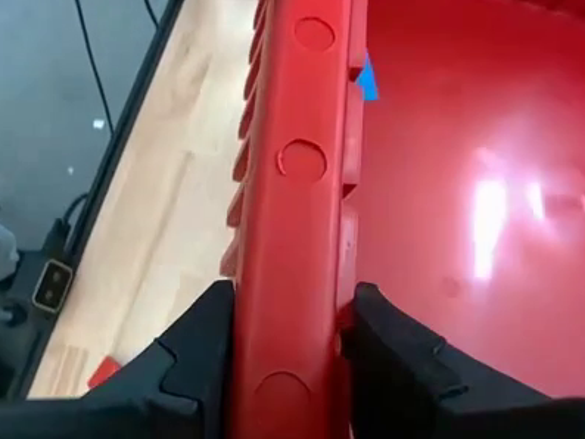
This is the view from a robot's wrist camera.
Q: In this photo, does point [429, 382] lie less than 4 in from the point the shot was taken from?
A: Yes
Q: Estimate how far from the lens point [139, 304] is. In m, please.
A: Approximately 0.460 m.
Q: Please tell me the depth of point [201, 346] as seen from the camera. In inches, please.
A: The depth is 2.8 in.
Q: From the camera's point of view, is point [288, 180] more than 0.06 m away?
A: Yes
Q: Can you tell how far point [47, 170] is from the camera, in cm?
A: Estimated at 143.0 cm.
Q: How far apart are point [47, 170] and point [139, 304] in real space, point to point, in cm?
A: 117.0 cm or so.
